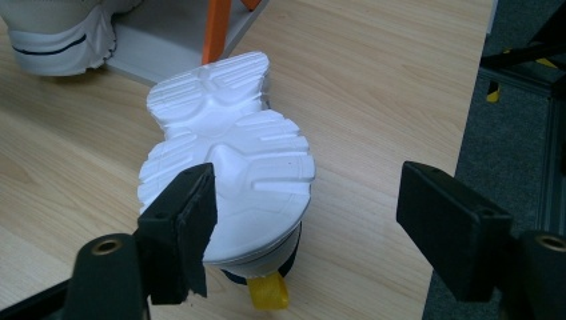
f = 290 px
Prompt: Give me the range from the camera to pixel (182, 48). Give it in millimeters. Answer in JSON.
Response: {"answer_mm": 317}

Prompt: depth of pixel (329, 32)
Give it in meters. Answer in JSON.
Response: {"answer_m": 0.347}

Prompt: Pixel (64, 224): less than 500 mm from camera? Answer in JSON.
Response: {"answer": true}

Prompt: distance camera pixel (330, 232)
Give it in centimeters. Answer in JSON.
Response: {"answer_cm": 24.1}

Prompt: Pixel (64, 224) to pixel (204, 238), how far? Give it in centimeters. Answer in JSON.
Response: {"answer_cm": 22.3}

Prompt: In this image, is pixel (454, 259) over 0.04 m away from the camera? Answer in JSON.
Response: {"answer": true}

